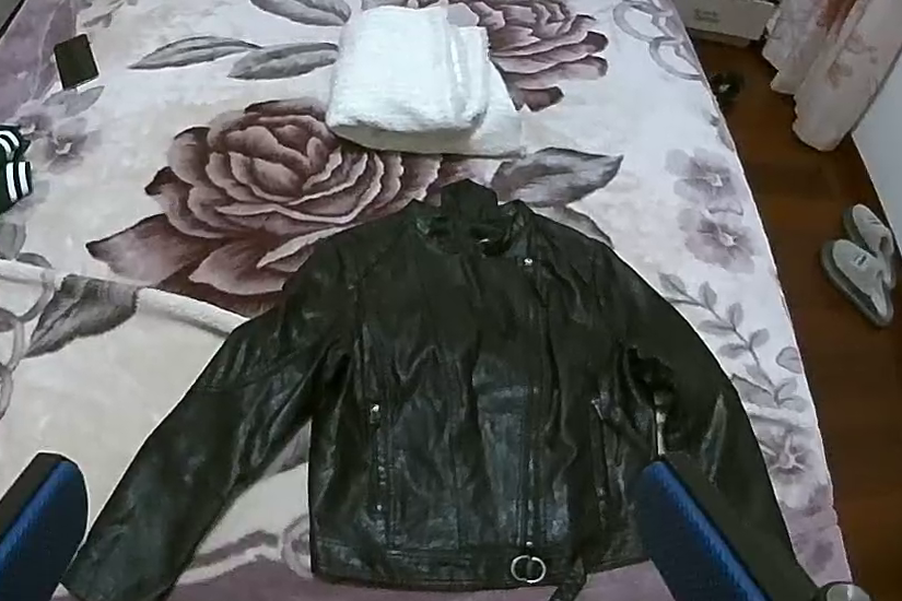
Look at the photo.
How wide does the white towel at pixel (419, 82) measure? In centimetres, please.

35.4 centimetres

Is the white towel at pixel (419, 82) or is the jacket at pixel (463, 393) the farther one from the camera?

the white towel

